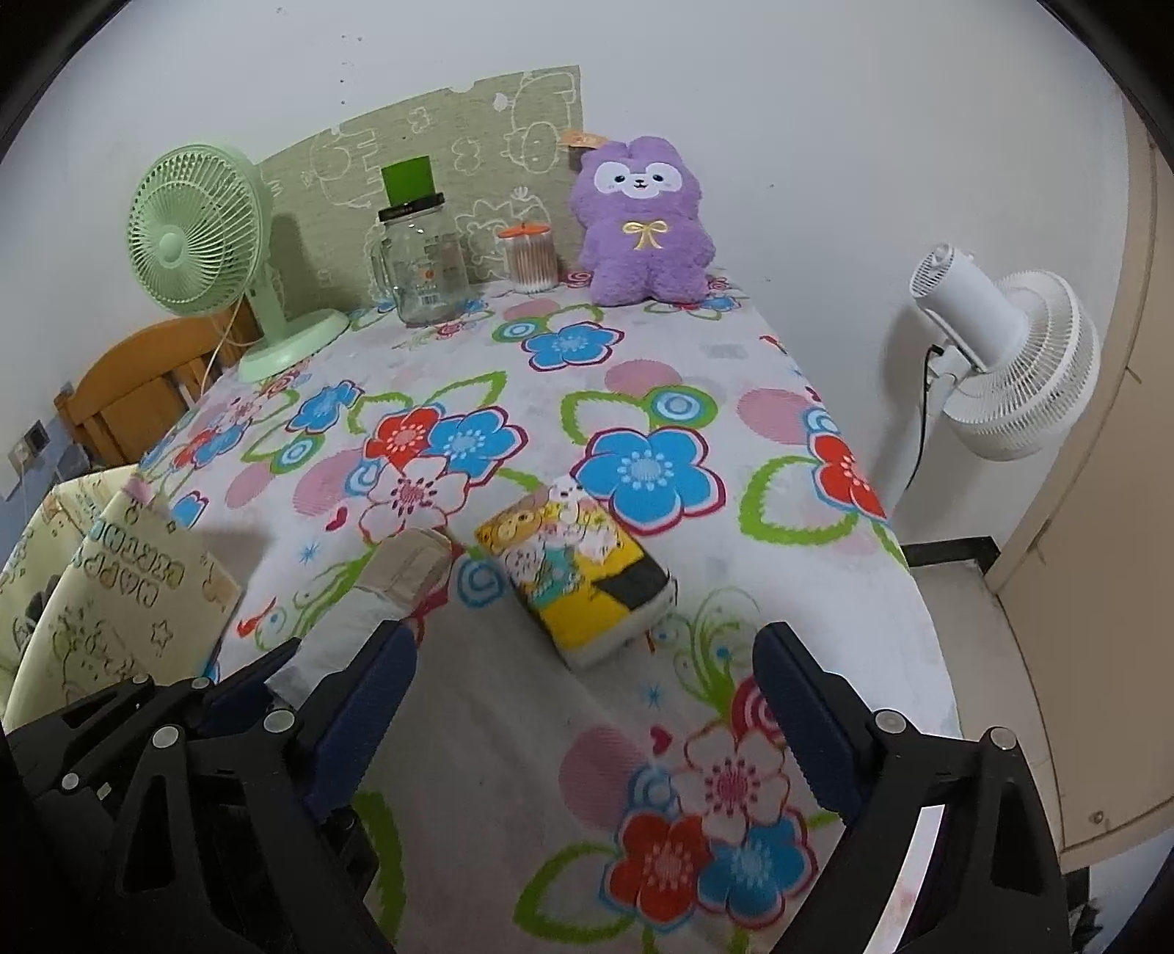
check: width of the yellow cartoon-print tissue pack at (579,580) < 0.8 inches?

no

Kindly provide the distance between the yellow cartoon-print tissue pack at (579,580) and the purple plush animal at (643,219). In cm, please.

around 38 centimeters

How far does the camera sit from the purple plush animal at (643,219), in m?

around 0.37 meters

